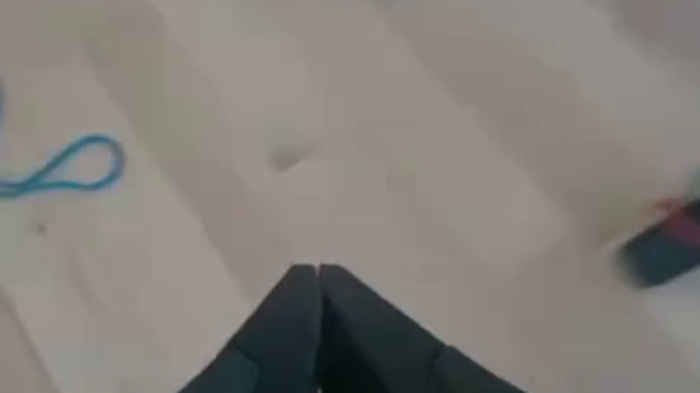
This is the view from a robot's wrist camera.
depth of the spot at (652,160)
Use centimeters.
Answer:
About 31.6cm.
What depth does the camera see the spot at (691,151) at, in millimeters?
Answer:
The depth is 319mm.
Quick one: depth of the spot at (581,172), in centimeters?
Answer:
The camera is 31.3cm from the spot at (581,172).
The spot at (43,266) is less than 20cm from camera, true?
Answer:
No
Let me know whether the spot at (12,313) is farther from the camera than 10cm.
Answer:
Yes
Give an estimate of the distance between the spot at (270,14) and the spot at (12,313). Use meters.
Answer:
The distance is about 0.199m.
